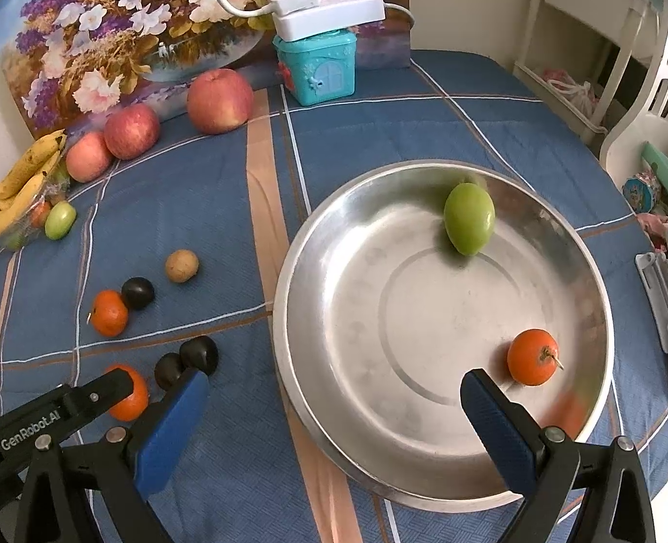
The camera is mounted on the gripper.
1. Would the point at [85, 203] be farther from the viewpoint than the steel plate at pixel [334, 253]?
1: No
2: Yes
2
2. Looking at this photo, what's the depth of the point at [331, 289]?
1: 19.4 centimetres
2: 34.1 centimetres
1
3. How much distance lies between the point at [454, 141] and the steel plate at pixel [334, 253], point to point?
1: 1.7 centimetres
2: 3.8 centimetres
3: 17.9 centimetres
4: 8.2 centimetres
3
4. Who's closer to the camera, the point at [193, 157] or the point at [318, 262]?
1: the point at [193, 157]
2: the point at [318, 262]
2
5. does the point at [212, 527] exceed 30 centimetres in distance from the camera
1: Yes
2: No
2
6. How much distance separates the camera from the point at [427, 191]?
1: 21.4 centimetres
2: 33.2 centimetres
1
